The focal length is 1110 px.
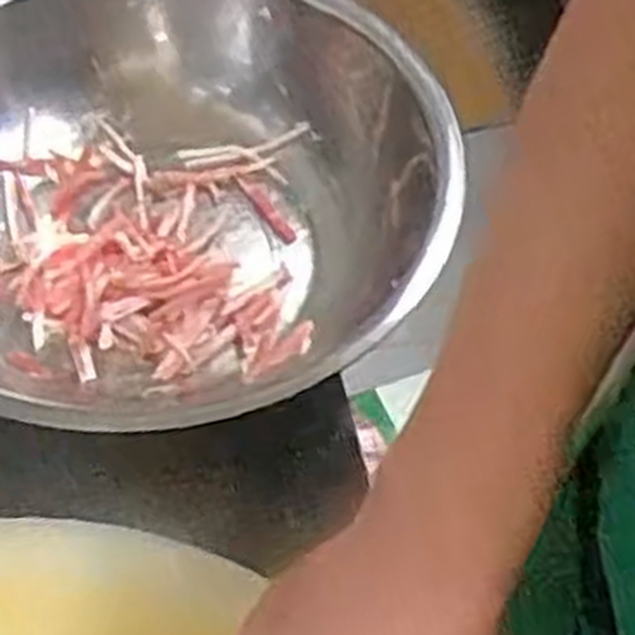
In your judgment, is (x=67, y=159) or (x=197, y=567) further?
(x=67, y=159)

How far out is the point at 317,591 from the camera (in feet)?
1.224

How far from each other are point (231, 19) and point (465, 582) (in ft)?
1.692

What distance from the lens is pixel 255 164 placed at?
806 mm

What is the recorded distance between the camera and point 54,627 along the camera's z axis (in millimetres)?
523

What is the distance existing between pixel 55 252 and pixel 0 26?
170mm

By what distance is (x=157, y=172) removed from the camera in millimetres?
798

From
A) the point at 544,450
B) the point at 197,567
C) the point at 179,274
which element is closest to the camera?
the point at 544,450

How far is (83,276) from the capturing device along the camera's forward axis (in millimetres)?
712

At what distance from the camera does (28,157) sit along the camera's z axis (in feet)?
2.597

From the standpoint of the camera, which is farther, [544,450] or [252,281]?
[252,281]

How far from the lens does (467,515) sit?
0.372 m

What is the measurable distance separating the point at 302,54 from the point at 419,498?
489 mm

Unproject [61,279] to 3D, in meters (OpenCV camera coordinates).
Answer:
(-0.165, -0.025, 0.710)

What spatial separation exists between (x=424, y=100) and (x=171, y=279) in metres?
0.192

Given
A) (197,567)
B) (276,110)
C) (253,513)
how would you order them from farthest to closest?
(276,110) > (253,513) > (197,567)

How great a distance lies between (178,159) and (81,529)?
13.49 inches

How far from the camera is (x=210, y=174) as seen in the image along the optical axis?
31.48 inches

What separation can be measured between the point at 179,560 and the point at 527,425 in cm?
23.8

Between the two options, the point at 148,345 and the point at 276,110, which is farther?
the point at 276,110

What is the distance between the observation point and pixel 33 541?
21.59 inches

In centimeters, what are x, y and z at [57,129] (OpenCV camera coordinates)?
(-18.7, -13.5, 79.9)

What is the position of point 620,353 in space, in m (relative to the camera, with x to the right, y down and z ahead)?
(0.098, 0.012, 0.374)
